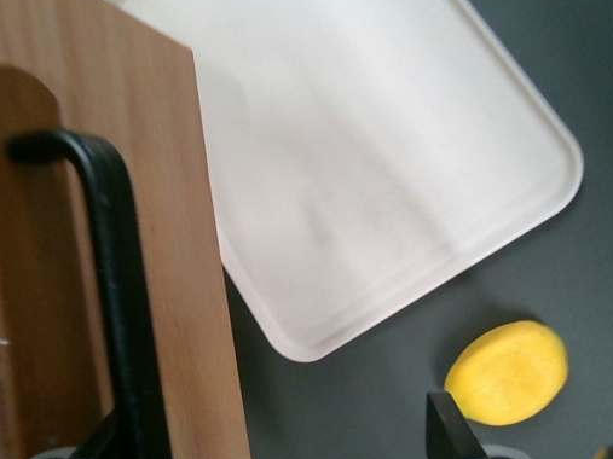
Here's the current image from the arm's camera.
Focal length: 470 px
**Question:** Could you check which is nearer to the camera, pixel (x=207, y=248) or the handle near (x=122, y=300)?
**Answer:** The handle near (x=122, y=300)

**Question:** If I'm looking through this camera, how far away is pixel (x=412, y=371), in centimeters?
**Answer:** 35.7 centimeters

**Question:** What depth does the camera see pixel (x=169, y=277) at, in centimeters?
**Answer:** 18.8 centimeters

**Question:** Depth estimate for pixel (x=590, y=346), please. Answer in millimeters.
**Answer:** 311 millimeters

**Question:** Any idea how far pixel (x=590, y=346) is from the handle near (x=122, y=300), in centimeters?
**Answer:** 31.4 centimeters

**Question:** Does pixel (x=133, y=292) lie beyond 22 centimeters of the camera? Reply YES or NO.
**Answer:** NO

